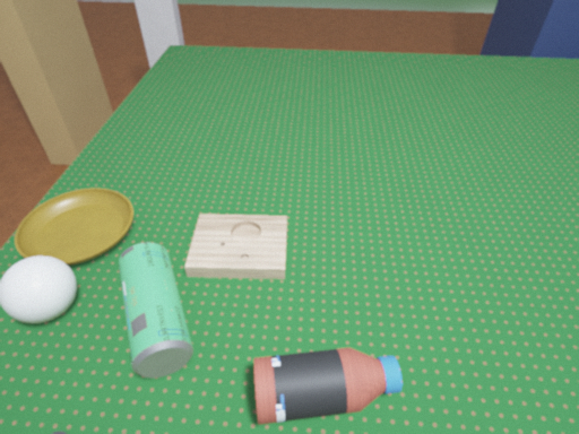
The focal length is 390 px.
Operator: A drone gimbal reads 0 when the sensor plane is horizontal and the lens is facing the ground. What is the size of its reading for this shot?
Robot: Roughly 47 degrees
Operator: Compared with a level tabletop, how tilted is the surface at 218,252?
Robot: Roughly 1 degree
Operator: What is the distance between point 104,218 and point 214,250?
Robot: Roughly 7 inches
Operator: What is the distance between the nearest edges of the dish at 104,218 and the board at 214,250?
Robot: Roughly 3 inches
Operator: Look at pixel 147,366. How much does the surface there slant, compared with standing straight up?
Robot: Roughly 0 degrees
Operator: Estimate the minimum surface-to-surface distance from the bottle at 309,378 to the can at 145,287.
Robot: Roughly 2 inches
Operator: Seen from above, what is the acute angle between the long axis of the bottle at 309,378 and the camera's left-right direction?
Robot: Roughly 7 degrees
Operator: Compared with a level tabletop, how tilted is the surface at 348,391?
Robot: Roughly 44 degrees
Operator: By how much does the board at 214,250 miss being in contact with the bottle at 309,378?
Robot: Roughly 4 inches
